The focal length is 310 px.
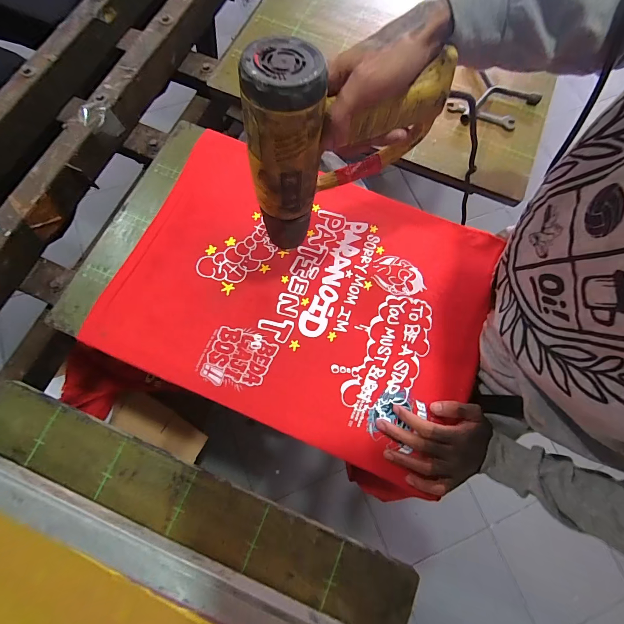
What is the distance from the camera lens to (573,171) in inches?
11.52

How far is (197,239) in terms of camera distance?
19.35 inches

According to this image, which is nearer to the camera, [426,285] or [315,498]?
[426,285]

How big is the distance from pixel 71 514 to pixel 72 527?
14 mm

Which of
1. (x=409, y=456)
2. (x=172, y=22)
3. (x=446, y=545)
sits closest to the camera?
(x=409, y=456)

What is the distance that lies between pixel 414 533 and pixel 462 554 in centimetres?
18.0

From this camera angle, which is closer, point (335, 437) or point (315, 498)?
point (335, 437)

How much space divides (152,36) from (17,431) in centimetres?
66.0

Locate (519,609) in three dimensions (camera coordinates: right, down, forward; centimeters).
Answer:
(73.5, 105.4, 110.8)

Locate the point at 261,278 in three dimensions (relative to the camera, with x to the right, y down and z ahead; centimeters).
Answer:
(-7.7, -5.2, 48.1)

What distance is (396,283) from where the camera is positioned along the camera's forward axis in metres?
0.486

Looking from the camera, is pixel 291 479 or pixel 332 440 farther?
pixel 291 479

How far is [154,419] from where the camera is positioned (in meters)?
1.014

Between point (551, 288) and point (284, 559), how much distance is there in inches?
17.01

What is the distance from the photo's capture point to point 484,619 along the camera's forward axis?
1.114 meters

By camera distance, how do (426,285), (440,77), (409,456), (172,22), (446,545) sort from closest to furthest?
(440,77) → (409,456) → (426,285) → (172,22) → (446,545)

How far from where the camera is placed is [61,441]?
16.04 inches

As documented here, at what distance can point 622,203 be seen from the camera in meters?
0.239

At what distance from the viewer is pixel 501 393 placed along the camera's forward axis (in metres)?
0.420

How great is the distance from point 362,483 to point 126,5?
971 millimetres

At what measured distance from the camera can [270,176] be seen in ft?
1.019

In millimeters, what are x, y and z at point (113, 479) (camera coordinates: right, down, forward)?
(-252, 213, 398)

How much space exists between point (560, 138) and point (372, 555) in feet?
2.195
